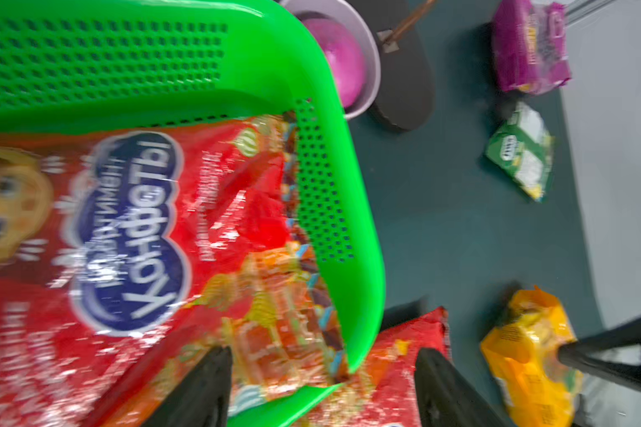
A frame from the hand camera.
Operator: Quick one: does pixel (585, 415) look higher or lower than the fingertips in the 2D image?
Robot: lower
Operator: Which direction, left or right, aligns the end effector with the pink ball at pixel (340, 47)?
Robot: right
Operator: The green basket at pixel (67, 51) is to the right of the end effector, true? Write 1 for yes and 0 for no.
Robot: 0
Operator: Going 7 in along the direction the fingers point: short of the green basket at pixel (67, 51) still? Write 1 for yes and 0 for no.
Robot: 0
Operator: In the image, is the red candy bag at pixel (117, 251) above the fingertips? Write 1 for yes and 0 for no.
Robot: 1
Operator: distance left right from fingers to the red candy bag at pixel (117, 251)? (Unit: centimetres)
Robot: left by 12.3 cm
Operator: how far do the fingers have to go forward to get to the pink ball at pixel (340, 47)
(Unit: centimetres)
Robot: about 21.9 cm
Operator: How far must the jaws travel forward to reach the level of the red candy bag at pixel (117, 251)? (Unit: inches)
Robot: about 3.0 in
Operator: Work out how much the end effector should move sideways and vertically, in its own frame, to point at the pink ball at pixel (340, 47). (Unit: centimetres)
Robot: right by 1.5 cm, then up by 9.3 cm
